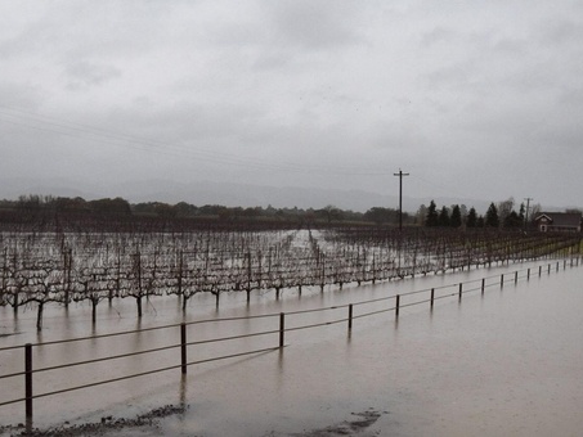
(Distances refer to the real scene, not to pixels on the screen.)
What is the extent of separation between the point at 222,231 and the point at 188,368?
50787 millimetres

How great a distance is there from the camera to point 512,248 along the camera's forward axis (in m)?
59.6

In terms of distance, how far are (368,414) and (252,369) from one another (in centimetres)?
307

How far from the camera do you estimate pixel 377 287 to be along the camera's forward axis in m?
28.2

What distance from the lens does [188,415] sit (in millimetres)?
8775

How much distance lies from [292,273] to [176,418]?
1980cm

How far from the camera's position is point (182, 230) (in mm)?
58045

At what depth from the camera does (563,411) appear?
9603mm

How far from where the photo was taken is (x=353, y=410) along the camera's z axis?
30.6ft

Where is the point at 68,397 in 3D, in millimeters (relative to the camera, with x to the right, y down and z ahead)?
(-3486, 2815, 9561)

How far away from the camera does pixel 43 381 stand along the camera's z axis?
10.6m

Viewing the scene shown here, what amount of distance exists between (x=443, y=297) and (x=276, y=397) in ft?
47.9

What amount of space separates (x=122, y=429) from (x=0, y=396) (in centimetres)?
292

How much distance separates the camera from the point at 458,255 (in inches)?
1846

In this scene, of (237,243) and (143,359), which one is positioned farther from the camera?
(237,243)

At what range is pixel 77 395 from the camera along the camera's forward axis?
9707mm

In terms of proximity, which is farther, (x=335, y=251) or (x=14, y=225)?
(x=14, y=225)

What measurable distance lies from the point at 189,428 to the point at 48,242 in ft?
124

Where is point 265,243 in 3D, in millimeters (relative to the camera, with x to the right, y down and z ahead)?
(-2012, 1957, 48307)

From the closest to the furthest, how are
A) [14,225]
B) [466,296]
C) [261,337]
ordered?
1. [261,337]
2. [466,296]
3. [14,225]

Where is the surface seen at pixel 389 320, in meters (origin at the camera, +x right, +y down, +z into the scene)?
(2.78, 2.92, 17.89)

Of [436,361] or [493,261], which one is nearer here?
[436,361]

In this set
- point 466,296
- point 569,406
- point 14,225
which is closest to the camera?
point 569,406
